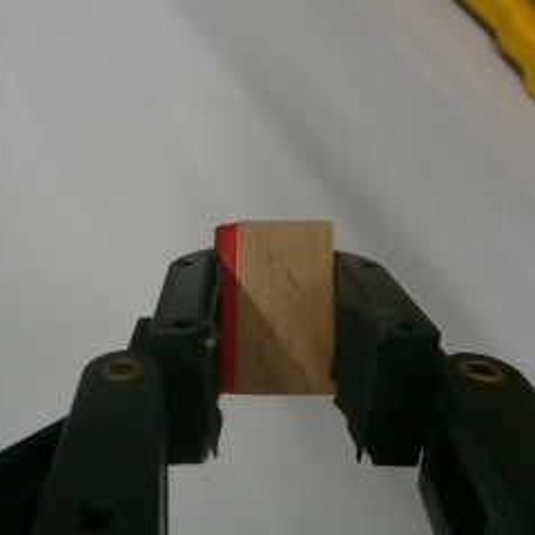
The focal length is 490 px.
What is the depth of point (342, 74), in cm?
25.3
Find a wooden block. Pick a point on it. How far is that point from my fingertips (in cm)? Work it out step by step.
Where the fingertips would meet: at (262, 304), depth ≈ 11.2 cm
Wooden block: at (275, 253), depth ≈ 9.6 cm
Forward = object depth − fingertip depth = 9.6 − 11.2 = -1.6 cm
Right of the fingertips ≈ 0.1 cm
Down from the fingertips ≈ -1.1 cm
Distance = √(forward² + right² + down²) = √((-1.6)² + 0.1² + (-1.1)²) = 1.9 cm
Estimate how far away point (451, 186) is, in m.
0.232
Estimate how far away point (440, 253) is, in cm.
22.4
